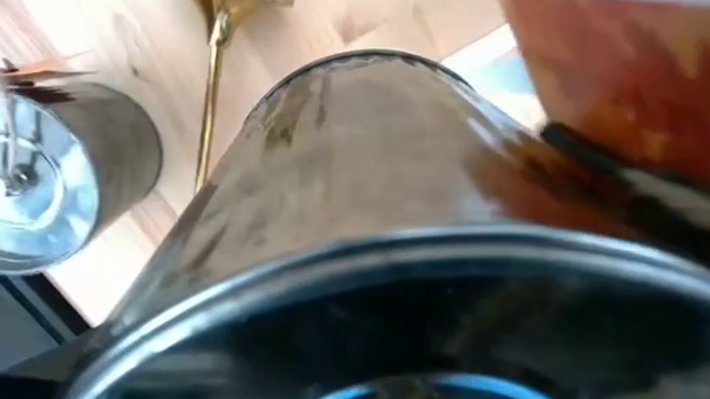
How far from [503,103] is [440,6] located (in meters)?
0.07

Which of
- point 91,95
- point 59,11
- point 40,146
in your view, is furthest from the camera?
point 59,11

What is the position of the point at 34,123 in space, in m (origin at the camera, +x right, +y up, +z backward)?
(-0.123, 0.029, -0.161)

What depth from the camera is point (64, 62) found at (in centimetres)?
23.5

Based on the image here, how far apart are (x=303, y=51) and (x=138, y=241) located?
0.507 feet

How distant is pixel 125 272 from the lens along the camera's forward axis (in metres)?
0.27

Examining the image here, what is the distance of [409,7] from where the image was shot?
0.822ft

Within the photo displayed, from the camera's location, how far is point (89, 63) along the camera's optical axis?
23.6 cm

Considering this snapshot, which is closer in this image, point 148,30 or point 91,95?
point 91,95

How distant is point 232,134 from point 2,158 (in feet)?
0.38

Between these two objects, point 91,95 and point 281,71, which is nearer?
point 91,95

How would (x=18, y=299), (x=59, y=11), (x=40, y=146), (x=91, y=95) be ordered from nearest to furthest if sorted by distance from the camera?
1. (x=40, y=146)
2. (x=91, y=95)
3. (x=59, y=11)
4. (x=18, y=299)

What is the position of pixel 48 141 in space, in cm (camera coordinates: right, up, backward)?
(-11.9, 2.3, -16.4)

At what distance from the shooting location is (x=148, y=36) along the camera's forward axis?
23.7 cm

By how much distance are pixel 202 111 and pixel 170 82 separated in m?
0.02

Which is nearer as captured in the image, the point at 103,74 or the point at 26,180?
the point at 26,180

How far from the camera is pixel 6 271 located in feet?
0.58

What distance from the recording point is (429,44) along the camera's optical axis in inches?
10.14

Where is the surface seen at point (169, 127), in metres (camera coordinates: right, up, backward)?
(-0.109, 0.042, -0.252)

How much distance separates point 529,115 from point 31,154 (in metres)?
0.26

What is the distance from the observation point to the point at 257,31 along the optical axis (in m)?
0.24

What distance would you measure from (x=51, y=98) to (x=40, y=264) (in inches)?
2.74

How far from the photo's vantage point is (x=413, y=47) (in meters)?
0.26
